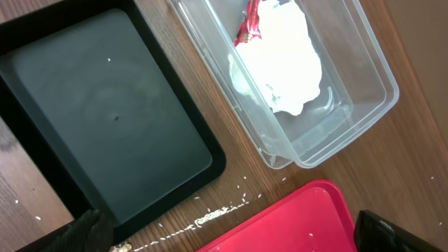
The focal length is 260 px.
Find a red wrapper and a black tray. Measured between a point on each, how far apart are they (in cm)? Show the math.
Red wrapper: pixel (249, 31), depth: about 36.1 cm
Black tray: pixel (83, 89), depth: about 32.1 cm
Difference across the image: about 23.0 cm
Depth difference = 36.1 - 32.1 = 4.0 cm
Distance = sqrt(difference across the image^2 + depth difference^2) = sqrt(23.0^2 + 4.0^2) = 23.3 cm
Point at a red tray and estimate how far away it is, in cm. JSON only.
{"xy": [294, 239], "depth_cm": 40.5}
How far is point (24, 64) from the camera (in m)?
0.302
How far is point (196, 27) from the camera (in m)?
0.357
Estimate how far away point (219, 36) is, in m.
0.298
